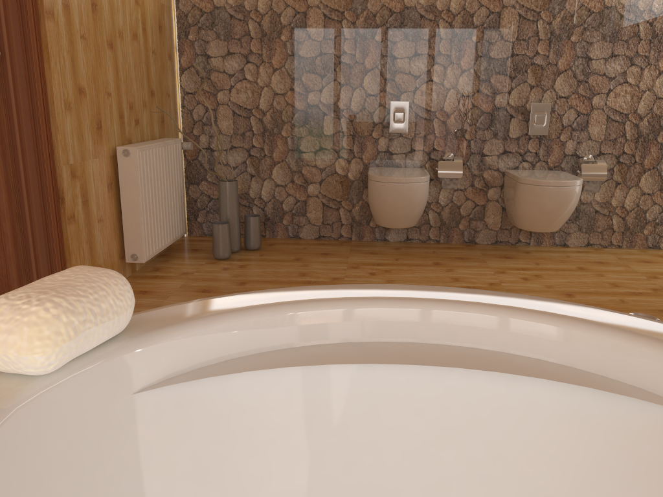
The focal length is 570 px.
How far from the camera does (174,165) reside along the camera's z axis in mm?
3400

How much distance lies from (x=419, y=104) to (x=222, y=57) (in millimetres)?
1303

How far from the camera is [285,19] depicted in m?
3.60

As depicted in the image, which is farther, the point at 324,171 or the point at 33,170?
the point at 324,171

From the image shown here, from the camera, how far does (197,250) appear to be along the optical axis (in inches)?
144

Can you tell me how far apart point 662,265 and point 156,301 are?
290cm

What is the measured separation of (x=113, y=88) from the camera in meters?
2.87

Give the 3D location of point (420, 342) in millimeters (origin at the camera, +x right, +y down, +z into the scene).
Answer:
(114, 120, 735)

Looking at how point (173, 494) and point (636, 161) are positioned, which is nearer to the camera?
point (173, 494)

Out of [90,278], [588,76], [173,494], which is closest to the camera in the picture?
[90,278]

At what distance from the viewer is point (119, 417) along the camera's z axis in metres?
0.59

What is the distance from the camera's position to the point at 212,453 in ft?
2.24

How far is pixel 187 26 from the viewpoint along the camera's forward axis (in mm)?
3658

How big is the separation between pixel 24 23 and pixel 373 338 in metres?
2.16

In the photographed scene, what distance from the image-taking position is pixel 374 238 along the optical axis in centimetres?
391

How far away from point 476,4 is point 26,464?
11.9 ft

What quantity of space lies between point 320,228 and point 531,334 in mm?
3250

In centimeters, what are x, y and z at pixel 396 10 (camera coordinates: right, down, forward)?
(40, -147, 354)

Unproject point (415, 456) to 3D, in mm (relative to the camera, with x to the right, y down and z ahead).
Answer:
(110, 273, 753)

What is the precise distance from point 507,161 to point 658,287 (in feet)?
3.88

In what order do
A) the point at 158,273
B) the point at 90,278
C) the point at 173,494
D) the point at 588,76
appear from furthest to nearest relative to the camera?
1. the point at 588,76
2. the point at 158,273
3. the point at 173,494
4. the point at 90,278

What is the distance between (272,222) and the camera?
3938mm
